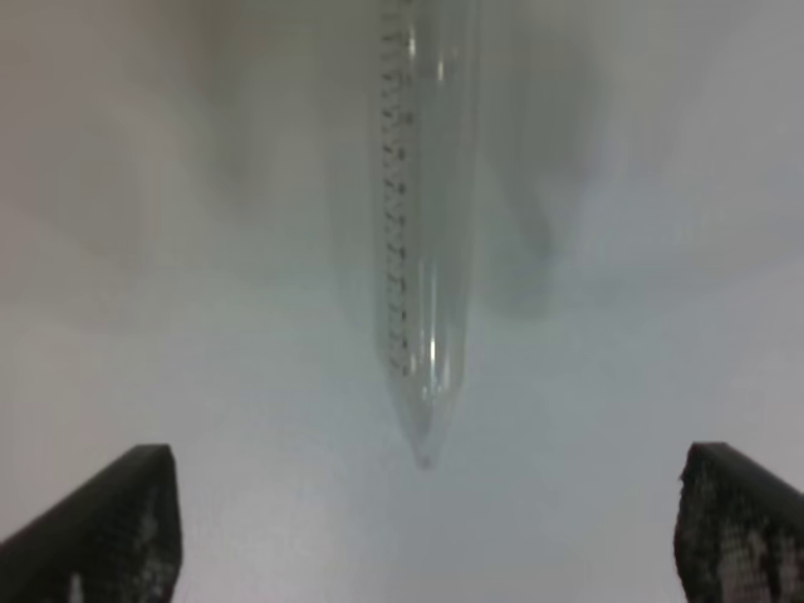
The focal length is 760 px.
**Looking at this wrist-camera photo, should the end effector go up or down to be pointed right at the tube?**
up

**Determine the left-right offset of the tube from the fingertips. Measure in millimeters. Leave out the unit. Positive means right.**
4

